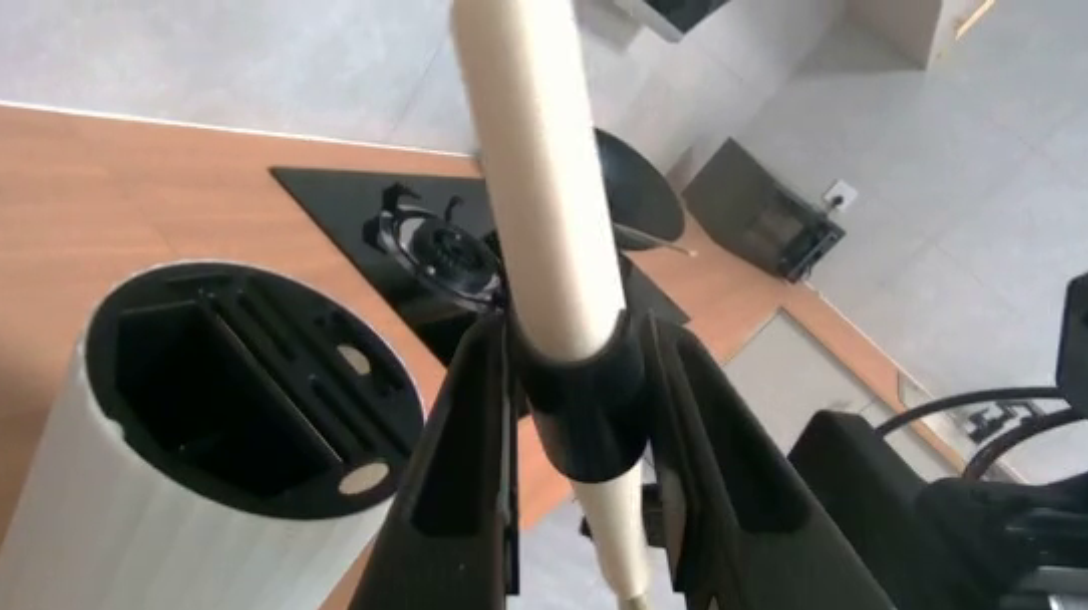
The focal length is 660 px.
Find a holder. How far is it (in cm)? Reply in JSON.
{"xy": [173, 500], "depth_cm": 22.6}
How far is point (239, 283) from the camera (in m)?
0.298
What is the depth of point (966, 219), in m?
1.903
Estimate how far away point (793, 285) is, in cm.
210.3
